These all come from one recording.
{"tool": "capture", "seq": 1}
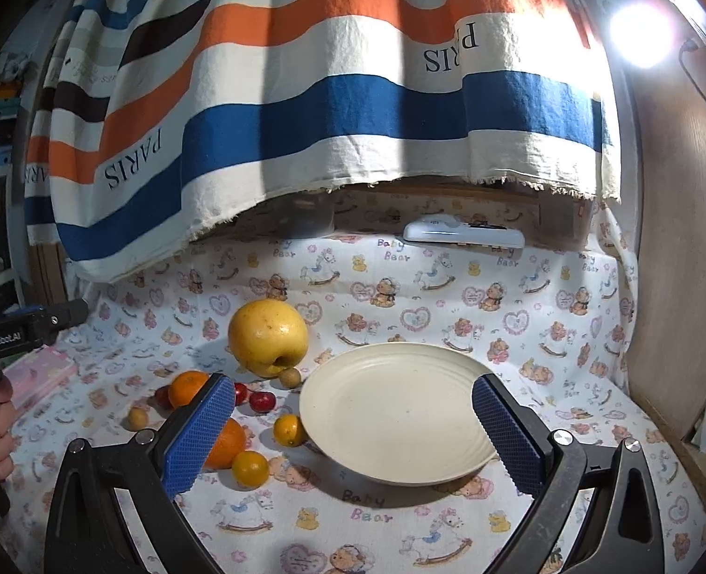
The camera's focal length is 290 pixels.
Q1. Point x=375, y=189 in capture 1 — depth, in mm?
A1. Along the camera's viewing axis, point x=375, y=189 in capture 1 is 430 millimeters out.

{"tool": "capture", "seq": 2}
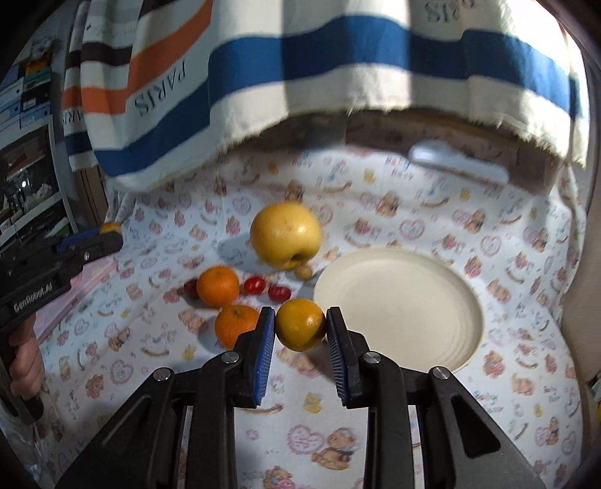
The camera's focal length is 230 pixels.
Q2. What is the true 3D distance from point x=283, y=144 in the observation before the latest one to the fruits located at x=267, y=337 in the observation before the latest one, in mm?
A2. distance from point x=283, y=144 in the observation before the latest one to the fruits located at x=267, y=337 in the observation before the latest one is roughly 203 millimeters

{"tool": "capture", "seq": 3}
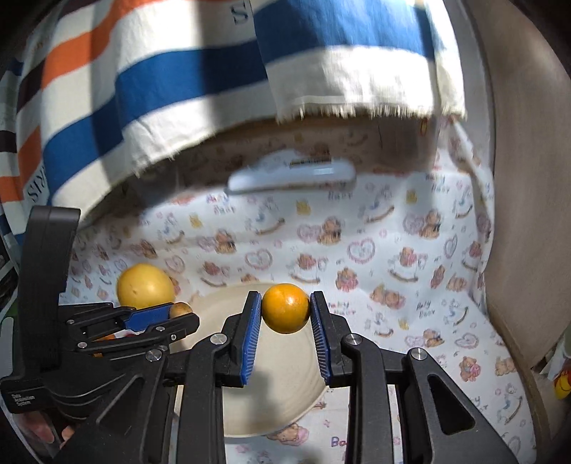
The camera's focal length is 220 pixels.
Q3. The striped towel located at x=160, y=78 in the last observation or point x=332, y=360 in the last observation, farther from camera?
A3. Between the striped towel located at x=160, y=78 in the last observation and point x=332, y=360 in the last observation, the object deeper in the scene is the striped towel located at x=160, y=78 in the last observation.

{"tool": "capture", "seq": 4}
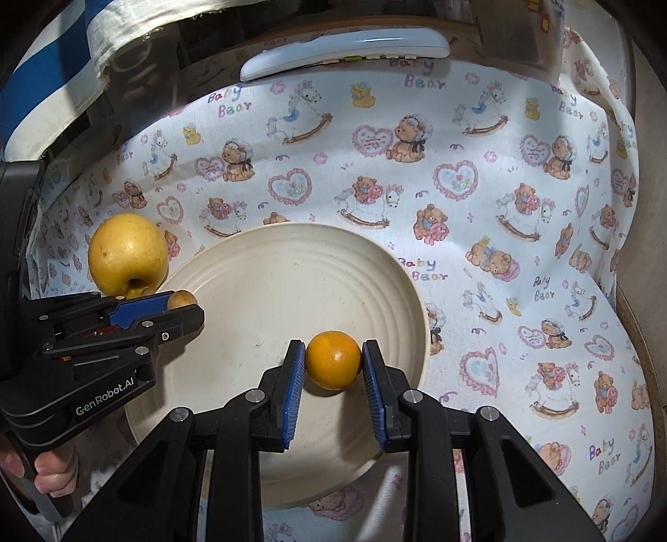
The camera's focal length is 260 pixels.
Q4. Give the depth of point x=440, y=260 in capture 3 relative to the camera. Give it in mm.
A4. As far as I can tell, point x=440, y=260 in capture 3 is 231 millimeters from the camera.

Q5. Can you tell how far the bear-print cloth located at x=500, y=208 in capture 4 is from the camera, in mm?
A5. The bear-print cloth located at x=500, y=208 in capture 4 is at a depth of 164 millimeters.

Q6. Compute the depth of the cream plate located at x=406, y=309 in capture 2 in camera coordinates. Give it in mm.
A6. The cream plate located at x=406, y=309 in capture 2 has a depth from the camera of 236 millimeters.

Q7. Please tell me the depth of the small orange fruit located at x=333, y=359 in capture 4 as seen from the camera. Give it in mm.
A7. The small orange fruit located at x=333, y=359 in capture 4 is at a depth of 112 millimeters.

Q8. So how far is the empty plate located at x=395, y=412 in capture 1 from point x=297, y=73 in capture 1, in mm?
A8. Straight-line distance, the empty plate located at x=395, y=412 in capture 1 to point x=297, y=73 in capture 1: 359 millimeters.

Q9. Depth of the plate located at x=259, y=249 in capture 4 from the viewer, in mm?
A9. The plate located at x=259, y=249 in capture 4 has a depth from the camera of 202 millimeters.

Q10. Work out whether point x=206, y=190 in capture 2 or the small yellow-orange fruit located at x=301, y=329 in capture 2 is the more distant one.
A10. For point x=206, y=190 in capture 2 versus the small yellow-orange fruit located at x=301, y=329 in capture 2, the deeper object is point x=206, y=190 in capture 2.

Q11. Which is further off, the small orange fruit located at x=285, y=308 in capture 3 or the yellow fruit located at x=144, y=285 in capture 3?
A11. Of the pair the small orange fruit located at x=285, y=308 in capture 3 and the yellow fruit located at x=144, y=285 in capture 3, the one farther out is the yellow fruit.

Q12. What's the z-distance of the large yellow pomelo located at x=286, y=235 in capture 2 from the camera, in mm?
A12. The picture puts the large yellow pomelo located at x=286, y=235 in capture 2 at a depth of 261 millimeters.

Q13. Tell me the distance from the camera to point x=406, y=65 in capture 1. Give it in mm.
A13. Point x=406, y=65 in capture 1 lies at roughly 261 millimeters from the camera.

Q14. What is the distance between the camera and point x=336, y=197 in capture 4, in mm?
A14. Relative to the camera, point x=336, y=197 in capture 4 sits at a depth of 198 millimeters.

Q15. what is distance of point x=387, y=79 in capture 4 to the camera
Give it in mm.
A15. Point x=387, y=79 in capture 4 has a depth from the camera of 124 millimeters.

